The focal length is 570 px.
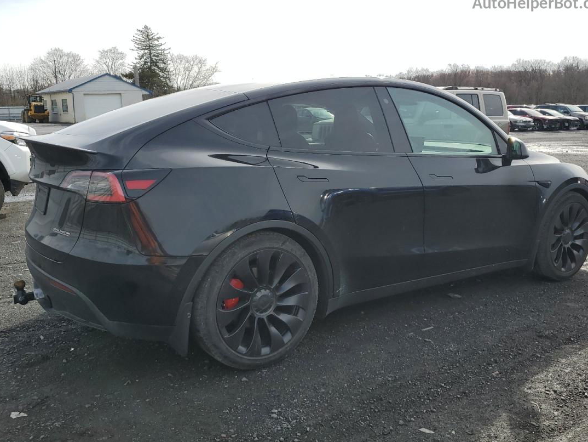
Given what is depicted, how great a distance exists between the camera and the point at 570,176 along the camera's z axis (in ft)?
15.4

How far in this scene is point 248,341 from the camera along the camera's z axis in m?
3.20

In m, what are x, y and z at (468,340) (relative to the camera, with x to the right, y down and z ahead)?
(1.13, 0.77, 3.68)

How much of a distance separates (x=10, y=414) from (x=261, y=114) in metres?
2.07

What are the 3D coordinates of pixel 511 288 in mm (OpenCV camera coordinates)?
(1799, 560, 4685)

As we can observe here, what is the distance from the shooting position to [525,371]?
3243mm

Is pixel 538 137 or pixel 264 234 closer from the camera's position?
pixel 264 234

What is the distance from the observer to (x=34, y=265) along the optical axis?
10.9 ft

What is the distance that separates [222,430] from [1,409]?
115 cm

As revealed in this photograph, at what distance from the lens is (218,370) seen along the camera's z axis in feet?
10.7

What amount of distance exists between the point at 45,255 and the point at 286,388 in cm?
152

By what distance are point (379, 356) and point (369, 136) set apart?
1392 mm

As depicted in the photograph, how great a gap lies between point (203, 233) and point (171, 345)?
0.64m

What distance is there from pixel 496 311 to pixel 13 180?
6122 millimetres

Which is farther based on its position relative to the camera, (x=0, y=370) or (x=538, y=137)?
(x=538, y=137)

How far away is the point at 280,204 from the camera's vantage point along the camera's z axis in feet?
10.4

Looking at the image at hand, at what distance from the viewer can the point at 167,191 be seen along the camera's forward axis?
288 centimetres

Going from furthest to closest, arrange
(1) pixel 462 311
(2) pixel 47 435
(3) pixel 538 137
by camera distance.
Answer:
(3) pixel 538 137 → (1) pixel 462 311 → (2) pixel 47 435

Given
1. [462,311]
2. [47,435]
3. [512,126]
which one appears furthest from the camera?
[512,126]

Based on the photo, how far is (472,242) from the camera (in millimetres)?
4105

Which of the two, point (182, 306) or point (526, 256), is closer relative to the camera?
point (182, 306)

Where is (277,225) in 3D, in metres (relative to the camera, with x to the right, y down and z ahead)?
(-0.09, 0.02, 3.15)

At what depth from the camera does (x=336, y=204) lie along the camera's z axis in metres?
3.40
